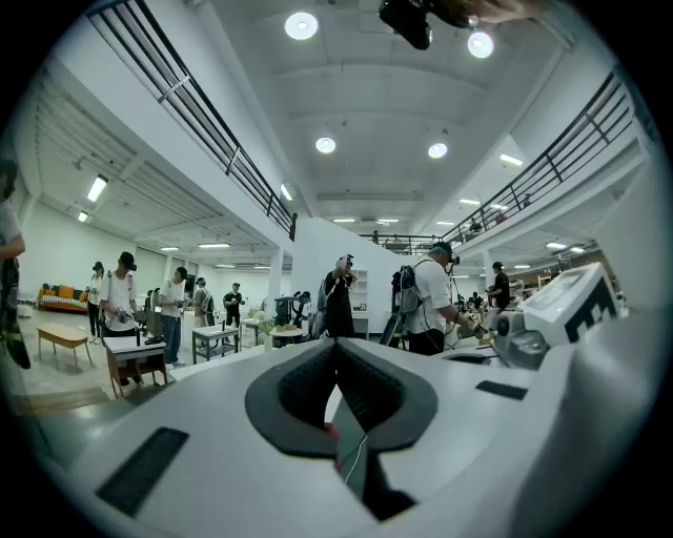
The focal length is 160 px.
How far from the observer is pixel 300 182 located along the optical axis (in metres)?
4.860

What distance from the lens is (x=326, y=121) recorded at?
10.558 ft

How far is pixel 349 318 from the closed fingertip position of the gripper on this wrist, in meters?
2.109

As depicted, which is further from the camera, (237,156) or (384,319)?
(384,319)

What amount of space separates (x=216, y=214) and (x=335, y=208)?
4.562 m

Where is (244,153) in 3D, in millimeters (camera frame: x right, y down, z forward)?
(-1710, -2116, 2444)

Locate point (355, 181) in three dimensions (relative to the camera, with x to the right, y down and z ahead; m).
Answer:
(0.801, -2.965, 5.271)

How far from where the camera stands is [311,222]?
503.5 centimetres

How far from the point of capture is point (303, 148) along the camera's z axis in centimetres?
407.2

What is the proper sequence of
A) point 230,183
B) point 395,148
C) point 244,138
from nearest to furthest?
point 230,183, point 244,138, point 395,148

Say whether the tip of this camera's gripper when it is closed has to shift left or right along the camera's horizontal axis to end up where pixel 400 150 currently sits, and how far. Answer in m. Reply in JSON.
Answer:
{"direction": "right", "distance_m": 1.925}

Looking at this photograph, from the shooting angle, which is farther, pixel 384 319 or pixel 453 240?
pixel 453 240

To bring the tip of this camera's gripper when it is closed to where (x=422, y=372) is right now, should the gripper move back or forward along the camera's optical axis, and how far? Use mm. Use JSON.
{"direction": "back", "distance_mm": 49}

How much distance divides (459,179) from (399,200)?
7.641 ft

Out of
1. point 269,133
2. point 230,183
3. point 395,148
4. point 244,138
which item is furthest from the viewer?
point 395,148

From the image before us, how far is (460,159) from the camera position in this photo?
11.319ft

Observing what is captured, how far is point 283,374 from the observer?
62 mm

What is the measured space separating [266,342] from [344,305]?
1318 mm

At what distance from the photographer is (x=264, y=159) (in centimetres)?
340.0

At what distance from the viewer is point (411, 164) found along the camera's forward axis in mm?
4204

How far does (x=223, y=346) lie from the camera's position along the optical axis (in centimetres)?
223.9

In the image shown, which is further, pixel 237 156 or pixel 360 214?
pixel 360 214

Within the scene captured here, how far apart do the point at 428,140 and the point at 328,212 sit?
4.375 m

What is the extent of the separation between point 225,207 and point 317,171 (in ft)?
12.664

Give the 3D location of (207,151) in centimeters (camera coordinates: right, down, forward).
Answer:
(-187.0, -166.9, 167.8)

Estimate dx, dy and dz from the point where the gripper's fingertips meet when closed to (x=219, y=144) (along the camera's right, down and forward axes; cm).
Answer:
(-179.4, -192.4, 168.5)

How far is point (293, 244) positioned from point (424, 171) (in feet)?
16.158
